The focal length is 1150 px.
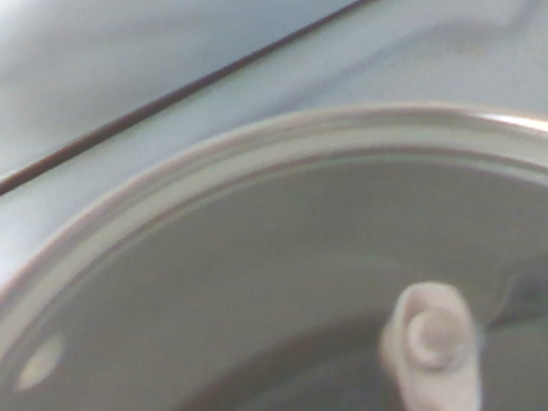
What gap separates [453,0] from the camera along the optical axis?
290 mm

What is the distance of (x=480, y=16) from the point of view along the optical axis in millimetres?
290

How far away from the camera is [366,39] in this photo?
0.29 meters

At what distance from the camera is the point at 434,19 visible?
28.8cm

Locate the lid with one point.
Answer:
(337, 299)
